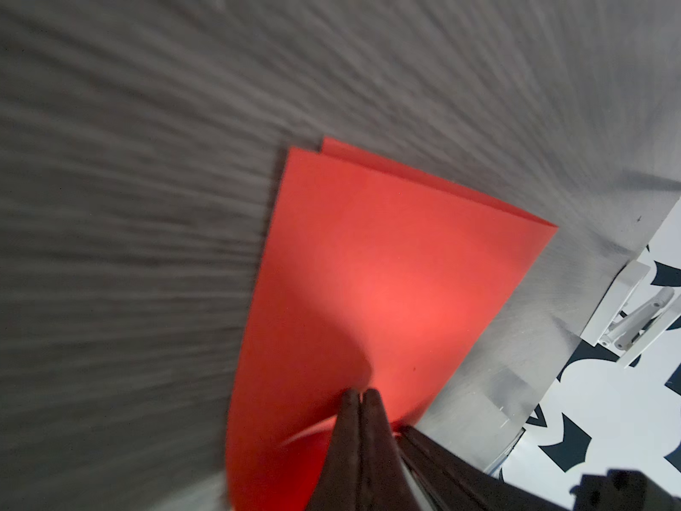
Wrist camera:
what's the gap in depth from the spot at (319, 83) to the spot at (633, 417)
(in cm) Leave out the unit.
47.7
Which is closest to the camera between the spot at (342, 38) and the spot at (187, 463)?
spot at (342, 38)
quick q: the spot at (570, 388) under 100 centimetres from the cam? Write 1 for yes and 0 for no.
1
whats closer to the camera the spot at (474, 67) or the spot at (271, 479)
spot at (474, 67)
